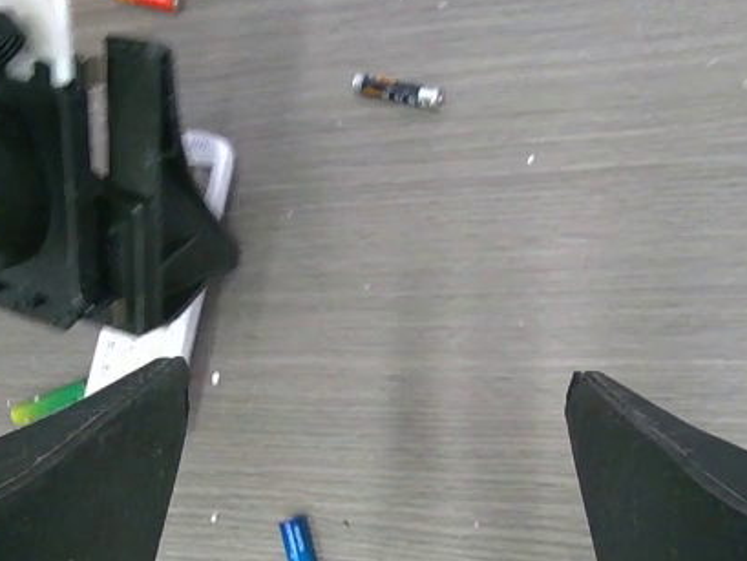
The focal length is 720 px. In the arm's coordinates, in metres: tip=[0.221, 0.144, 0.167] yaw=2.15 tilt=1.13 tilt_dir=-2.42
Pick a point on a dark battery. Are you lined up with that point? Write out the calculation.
Dark battery: pixel (371, 86)
Where the gripper would land if lowered straight down: (489, 426)
Gap right in the image ≈ -0.048 m
Gap up in the image ≈ 0.153 m
Image right, in the arm's axes = (cos(yaw), sin(yaw)) = (cos(2.15), sin(2.15)) = (-0.547, 0.837)
Image up, in the arm's axes = (-sin(yaw), cos(yaw)) = (-0.837, -0.547)
Move = gap right × image right + gap up × image up = -0.048 × (-0.547, 0.837) + 0.153 × (-0.837, -0.547) = (-0.102, -0.124) m
Goal = tip + move = (0.221, 0.144) + (-0.102, -0.124) = (0.119, 0.020) m
Distance to move = √((-0.102)² + (-0.124)²) = 0.161 m
Lined up (within 0.02 m)? 0.161 ≥ 0.02, so no
